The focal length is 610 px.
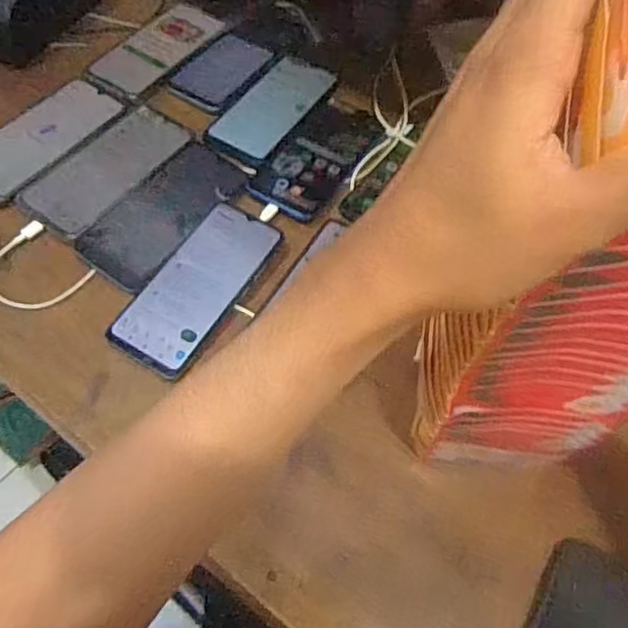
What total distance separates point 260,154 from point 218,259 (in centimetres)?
13.9

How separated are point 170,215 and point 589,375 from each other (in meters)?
0.383

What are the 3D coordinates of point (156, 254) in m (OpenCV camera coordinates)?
(-0.138, -0.053, 0.537)

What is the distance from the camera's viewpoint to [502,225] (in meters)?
0.191

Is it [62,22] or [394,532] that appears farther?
[62,22]

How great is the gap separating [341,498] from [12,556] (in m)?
0.263

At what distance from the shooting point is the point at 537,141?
0.627 feet

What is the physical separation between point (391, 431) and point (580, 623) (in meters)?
0.178

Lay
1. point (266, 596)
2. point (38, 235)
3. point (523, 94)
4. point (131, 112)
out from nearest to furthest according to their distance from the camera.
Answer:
1. point (523, 94)
2. point (266, 596)
3. point (38, 235)
4. point (131, 112)

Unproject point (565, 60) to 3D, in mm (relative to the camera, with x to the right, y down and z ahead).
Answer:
(79, -79, 192)

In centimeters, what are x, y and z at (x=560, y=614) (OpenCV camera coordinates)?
(16.5, 20.2, 41.0)

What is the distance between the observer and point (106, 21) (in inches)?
28.47

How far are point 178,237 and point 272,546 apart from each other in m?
0.273

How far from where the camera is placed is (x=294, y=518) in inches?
17.47

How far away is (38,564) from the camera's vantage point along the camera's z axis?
22.8cm

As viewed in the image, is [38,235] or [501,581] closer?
[501,581]

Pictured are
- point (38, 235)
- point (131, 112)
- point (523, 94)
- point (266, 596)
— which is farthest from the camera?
point (131, 112)

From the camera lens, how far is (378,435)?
47.6 centimetres

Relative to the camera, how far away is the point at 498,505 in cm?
44.6

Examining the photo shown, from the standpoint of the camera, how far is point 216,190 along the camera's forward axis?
1.881ft

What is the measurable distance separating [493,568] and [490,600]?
0.070 ft

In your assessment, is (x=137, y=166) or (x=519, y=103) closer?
(x=519, y=103)

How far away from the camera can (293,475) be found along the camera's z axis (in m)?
0.455
